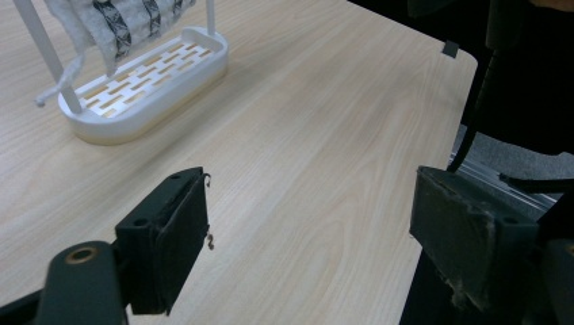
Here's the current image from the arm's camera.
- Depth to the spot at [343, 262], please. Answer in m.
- 0.205 m
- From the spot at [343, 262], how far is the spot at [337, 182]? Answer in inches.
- 2.7 in
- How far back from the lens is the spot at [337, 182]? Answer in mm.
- 248 mm
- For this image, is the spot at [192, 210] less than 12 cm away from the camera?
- Yes
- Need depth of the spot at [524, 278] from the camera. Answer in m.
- 0.063 m
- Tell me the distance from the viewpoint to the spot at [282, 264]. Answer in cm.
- 19.5 cm
